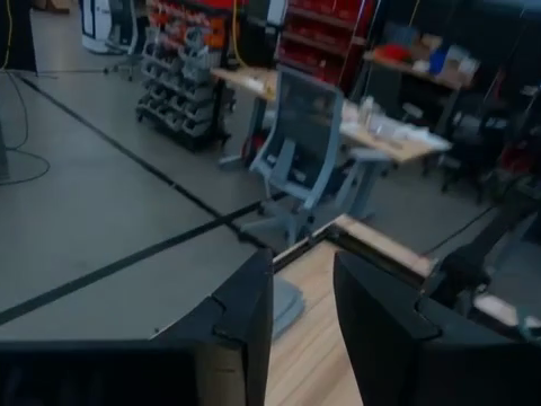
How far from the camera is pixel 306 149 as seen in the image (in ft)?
6.911

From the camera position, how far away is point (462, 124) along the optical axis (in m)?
4.320

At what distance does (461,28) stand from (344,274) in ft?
17.924

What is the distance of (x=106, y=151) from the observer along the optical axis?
121.51 inches

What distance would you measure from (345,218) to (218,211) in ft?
5.185

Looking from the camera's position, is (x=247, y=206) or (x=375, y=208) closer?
(x=247, y=206)

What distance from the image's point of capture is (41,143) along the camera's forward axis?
2943 millimetres

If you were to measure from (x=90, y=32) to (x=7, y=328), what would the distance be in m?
4.826

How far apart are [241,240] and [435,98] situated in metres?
3.491

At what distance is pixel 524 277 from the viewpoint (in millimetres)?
2744

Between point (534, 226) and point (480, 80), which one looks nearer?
point (534, 226)

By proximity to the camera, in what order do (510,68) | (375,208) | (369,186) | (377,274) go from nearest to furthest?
(377,274) < (369,186) < (375,208) < (510,68)

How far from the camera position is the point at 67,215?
2.266 m

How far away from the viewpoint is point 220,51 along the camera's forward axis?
3.175 meters

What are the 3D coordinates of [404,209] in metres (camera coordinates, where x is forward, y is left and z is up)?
(3.385, -1.239, -0.059)

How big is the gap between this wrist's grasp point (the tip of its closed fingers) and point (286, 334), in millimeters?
720

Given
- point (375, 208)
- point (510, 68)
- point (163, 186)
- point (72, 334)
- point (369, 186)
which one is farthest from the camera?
point (510, 68)

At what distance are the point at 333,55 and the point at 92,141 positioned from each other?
3559 mm

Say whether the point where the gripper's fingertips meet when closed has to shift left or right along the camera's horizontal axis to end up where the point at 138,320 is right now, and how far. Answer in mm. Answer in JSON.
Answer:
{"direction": "left", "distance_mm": 643}

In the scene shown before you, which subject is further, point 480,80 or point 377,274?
point 480,80

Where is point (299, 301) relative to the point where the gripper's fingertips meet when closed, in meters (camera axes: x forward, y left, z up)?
(0.737, -0.057, -0.209)

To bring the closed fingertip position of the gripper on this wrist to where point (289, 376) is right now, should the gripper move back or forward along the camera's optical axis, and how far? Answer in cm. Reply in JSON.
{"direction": "forward", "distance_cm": 58.3}

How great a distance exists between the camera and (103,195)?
2550 millimetres

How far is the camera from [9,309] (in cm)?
162.1

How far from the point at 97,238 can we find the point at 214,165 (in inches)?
55.69

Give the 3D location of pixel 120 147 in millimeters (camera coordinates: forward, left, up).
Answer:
(3224, 1333, 493)

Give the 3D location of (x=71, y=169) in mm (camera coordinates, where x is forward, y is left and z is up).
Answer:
(2733, 1499, 250)
